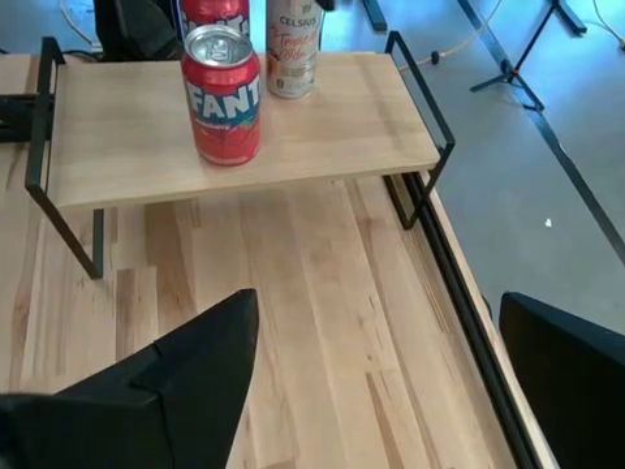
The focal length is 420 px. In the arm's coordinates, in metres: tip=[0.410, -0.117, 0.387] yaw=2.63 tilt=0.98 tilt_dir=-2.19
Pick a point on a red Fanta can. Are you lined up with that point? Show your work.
Red Fanta can: pixel (224, 97)
Going straight down, the gripper lands: below the picture
Offset right in the picture ≈ -0.095 m
Offset up in the picture ≈ 0.248 m
Picture right, in the arm's axes = (cos(yaw), sin(yaw)) = (cos(2.63), sin(2.63)) = (-0.872, 0.490)
Picture up, in the arm's axes = (-sin(yaw), cos(yaw)) = (-0.490, -0.872)
Move = offset right × picture right + offset up × picture up = -0.095 × (-0.872, 0.490) + 0.248 × (-0.490, -0.872) = (-0.039, -0.263) m
New position = tip + move = (0.410, -0.117) + (-0.039, -0.263) = (0.371, -0.380) m
Distance to move = √((-0.039)² + (-0.263)²) = 0.266 m
Lined up (within 0.02 m)? 0.266 ≥ 0.02, so no
